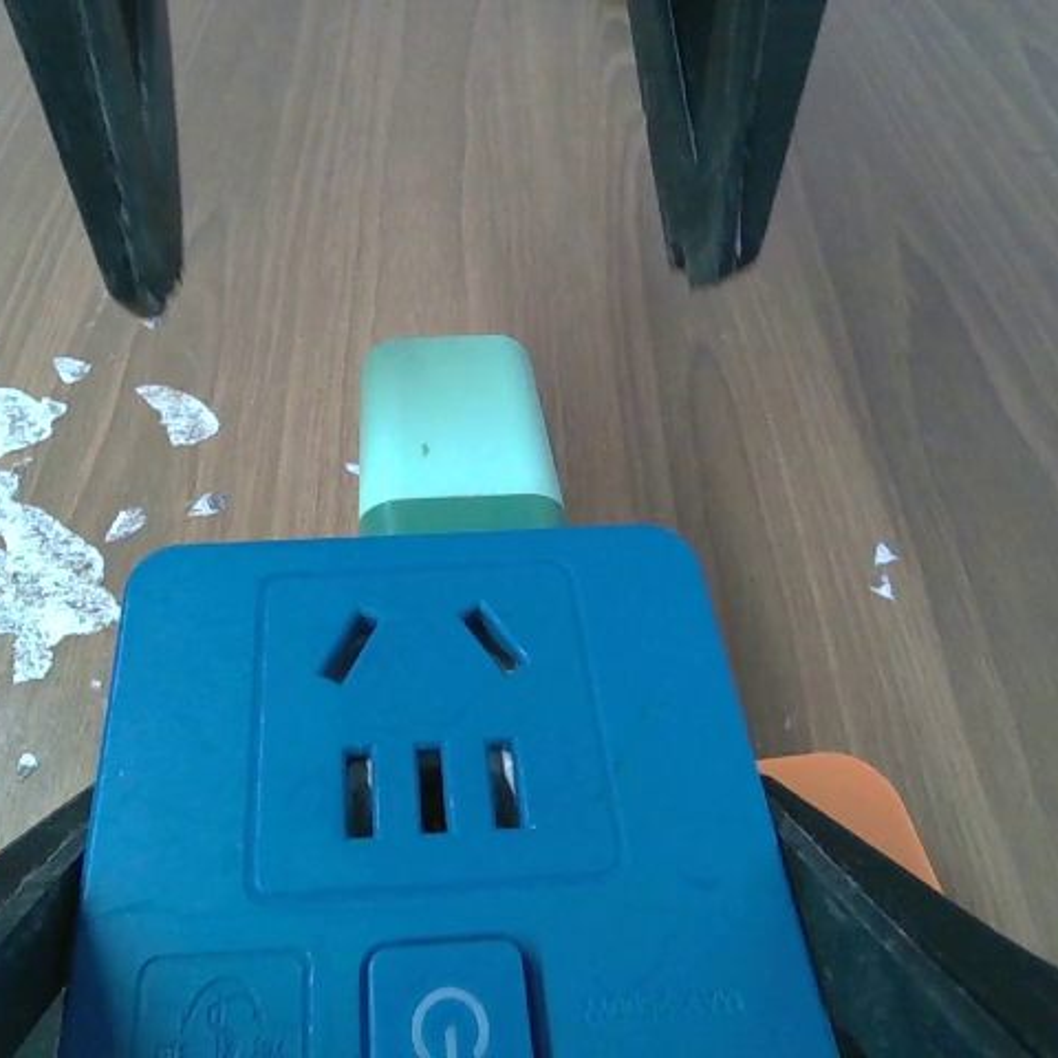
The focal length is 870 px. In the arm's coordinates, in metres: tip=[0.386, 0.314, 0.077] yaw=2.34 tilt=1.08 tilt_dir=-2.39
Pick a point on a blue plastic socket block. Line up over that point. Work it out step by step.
Blue plastic socket block: pixel (433, 805)
Going straight down, the gripper lands at: (437, 828)
Gap right in the picture ≈ -0.001 m
Gap up in the picture ≈ -0.004 m
Picture right, in the arm's axes = (cos(yaw), sin(yaw)) = (cos(2.34), sin(2.34)) = (-0.696, 0.718)
Picture up, in the arm's axes = (-sin(yaw), cos(yaw)) = (-0.718, -0.696)
Move = gap right · picture right + gap up · picture up = -0.001 · (-0.696, 0.718) + (-0.004) · (-0.718, -0.696) = (0.004, 0.002) m
Goal = tip + move = (0.386, 0.314) + (0.004, 0.002) = (0.390, 0.316) m
Distance to move = √(0.004² + 0.002²) = 0.004 m
Lined up before the move (within 0.02 m)? 0.004 < 0.02, so yes
